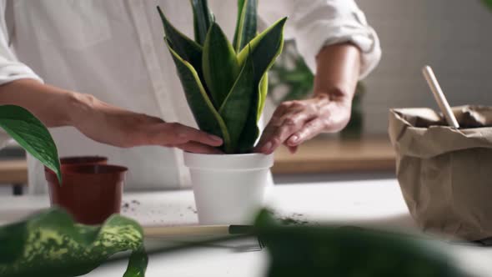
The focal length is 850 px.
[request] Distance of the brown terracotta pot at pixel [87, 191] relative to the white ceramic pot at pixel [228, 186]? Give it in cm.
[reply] 18.1
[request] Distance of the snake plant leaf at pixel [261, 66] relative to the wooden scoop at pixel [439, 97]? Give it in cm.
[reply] 23.5
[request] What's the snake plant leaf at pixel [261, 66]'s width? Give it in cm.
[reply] 3.9
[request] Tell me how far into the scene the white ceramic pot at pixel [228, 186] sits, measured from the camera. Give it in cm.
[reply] 108.9
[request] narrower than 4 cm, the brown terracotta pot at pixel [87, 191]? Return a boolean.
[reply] False
